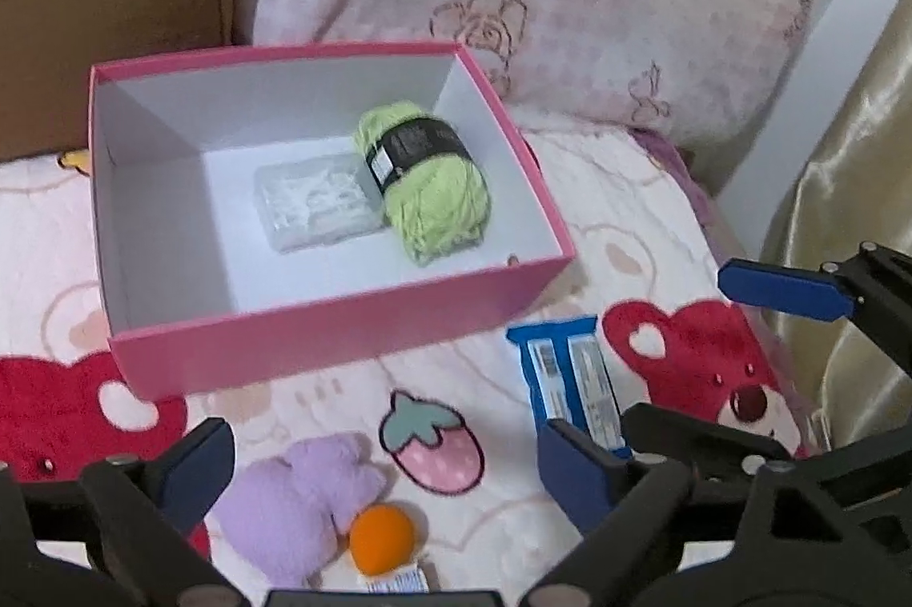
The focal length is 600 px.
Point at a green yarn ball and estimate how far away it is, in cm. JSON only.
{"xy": [431, 184], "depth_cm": 42.8}
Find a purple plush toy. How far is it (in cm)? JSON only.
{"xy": [295, 512], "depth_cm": 33.1}
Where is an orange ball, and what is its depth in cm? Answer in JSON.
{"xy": [383, 540], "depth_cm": 33.5}
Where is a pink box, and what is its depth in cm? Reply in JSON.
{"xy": [343, 320], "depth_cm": 34.2}
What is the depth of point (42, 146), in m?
0.43
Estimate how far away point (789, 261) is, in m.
0.68
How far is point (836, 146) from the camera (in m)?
0.60
